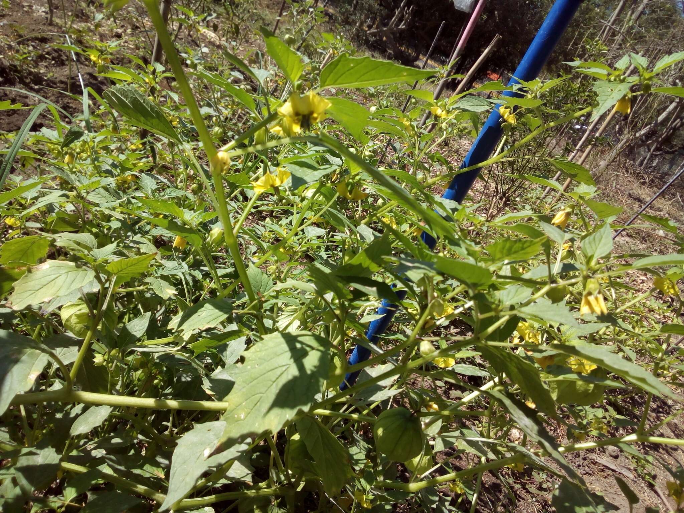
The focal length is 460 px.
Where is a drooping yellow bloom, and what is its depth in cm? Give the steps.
Position in the image: (300, 113)
Endpoints: (272, 131), (325, 98)
Size in the image = sqrt((325 - 272)**2 + (131 - 98)**2) = 62 px
True size ~ 3.3 cm
Distance from the camera = focal length * true size / size in the image = 460 * 3.3 / 62 = 24.5 cm
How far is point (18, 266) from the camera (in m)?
0.30
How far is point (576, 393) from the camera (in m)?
0.30
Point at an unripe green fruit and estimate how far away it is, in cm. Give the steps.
Position in the image: (398, 434)
Endpoints: (386, 409), (410, 459)
Size in the image = sqrt((410 - 386)**2 + (459 - 409)**2) = 55 px
True size ~ 3.5 cm
Distance from the camera = focal length * true size / size in the image = 460 * 3.5 / 55 = 29.3 cm
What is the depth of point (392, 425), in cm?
29.6
